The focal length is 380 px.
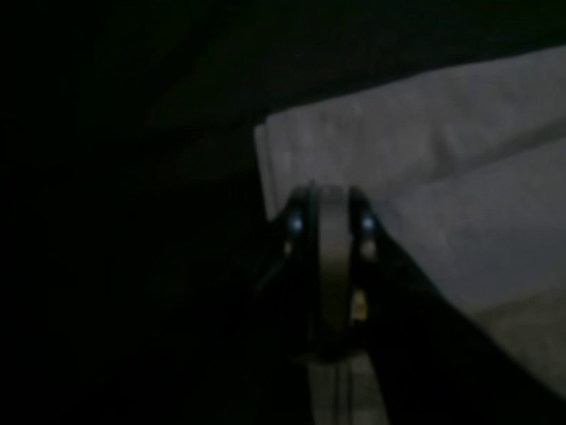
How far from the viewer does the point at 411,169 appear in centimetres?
15.3

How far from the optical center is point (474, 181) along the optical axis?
5.72 inches

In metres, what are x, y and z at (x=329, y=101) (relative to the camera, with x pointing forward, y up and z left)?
(0.158, 0.046, -0.020)

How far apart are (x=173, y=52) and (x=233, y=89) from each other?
0.03 metres

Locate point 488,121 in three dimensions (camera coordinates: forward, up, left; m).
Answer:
(0.143, 0.036, -0.081)

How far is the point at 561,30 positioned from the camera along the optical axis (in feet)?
0.43

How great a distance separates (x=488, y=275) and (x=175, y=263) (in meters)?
0.14

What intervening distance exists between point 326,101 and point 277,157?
31 mm

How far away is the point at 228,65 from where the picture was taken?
168 millimetres

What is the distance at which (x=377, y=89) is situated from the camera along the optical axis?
0.15 m

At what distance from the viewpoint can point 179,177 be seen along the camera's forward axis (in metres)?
0.18

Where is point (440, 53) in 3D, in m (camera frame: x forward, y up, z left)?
(0.145, 0.062, -0.061)

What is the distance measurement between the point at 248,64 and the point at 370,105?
0.05 meters

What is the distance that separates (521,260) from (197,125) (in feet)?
0.47

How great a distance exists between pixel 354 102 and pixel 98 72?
117 millimetres

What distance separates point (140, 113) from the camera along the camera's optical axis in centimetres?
18.1

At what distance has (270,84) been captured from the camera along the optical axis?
164 millimetres

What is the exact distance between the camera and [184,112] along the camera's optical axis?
176 millimetres
